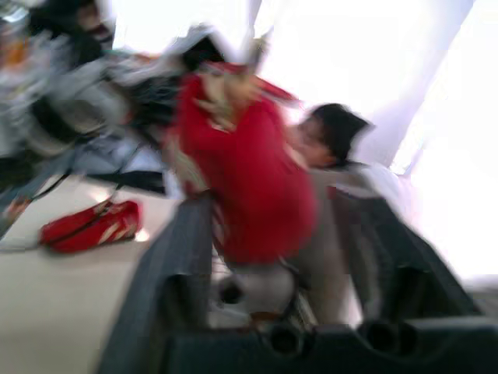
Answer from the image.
How wide is the red shoe from the gripper's point of view?
Answer: approx. 6.3 cm
In this picture, how far from the camera is the red shoe?
Answer: approx. 50.7 cm
